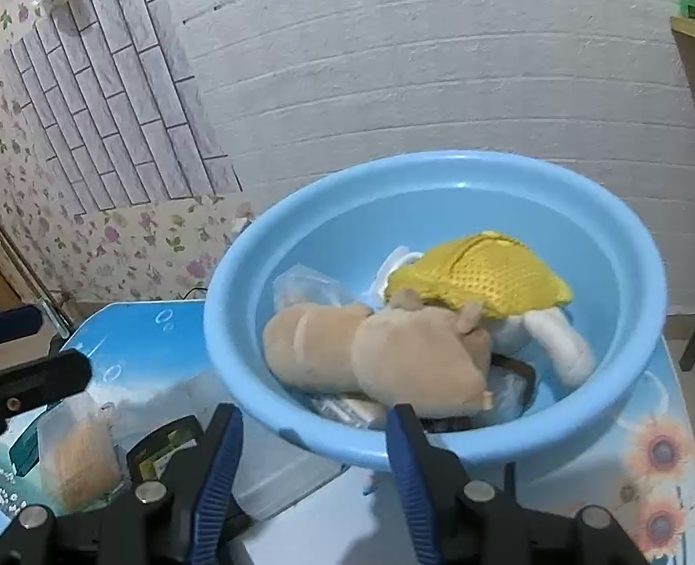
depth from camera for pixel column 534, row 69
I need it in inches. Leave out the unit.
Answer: 21.6
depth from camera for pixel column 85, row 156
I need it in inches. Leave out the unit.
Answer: 35.1
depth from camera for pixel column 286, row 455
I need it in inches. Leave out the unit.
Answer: 7.8
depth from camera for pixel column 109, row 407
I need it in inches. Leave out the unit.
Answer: 11.5
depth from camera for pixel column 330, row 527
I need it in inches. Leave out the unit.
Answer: 7.4
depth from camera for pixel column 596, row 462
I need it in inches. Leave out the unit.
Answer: 7.1
